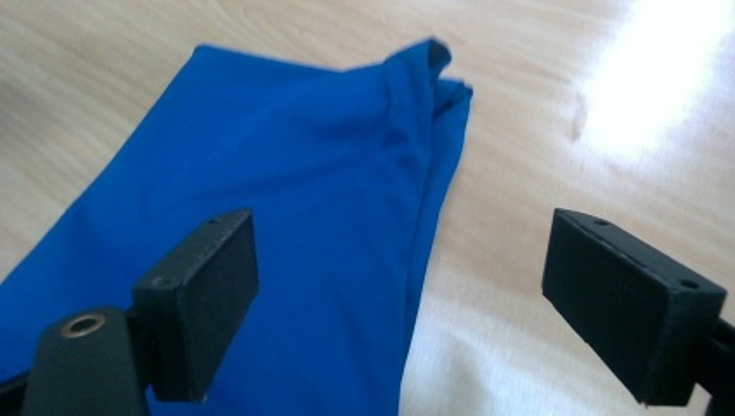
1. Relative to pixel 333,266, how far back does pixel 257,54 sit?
3.3 in.
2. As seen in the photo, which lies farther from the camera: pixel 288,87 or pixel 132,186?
Pixel 288,87.
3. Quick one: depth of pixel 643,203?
7.1 in.
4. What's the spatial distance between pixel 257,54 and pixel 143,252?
5.8 in.
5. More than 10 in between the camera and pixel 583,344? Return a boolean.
False
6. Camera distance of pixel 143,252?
6.6 in.
